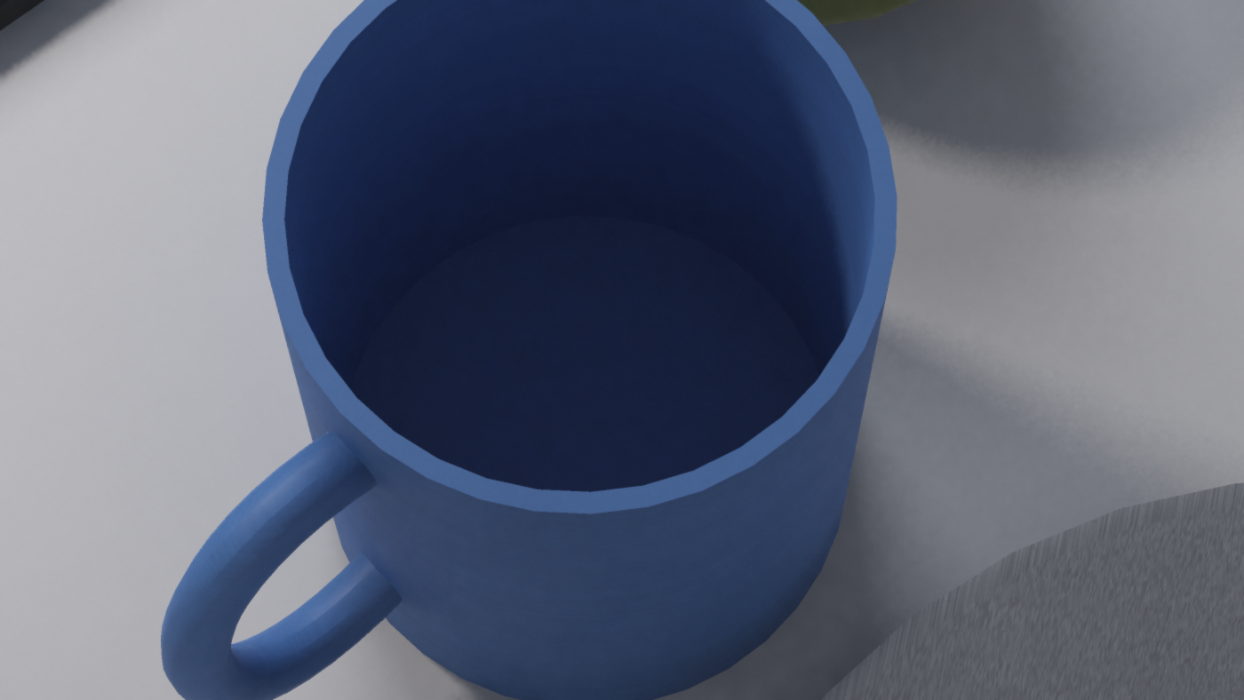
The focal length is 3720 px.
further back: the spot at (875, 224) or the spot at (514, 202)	The spot at (514, 202).
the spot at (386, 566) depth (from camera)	56 cm.
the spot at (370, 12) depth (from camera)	51 cm.
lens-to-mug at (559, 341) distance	61 cm.
